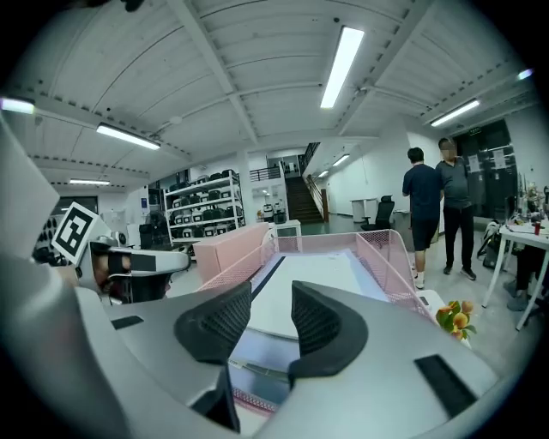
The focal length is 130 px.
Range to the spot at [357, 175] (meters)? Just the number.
3.85
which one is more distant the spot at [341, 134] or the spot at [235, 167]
spot at [235, 167]
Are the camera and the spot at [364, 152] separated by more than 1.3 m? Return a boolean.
true
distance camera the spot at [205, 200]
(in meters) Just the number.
2.97
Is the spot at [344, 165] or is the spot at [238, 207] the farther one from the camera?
spot at [344, 165]
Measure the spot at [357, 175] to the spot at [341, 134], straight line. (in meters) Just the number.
1.79
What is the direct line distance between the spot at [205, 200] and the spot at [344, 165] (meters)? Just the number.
5.02
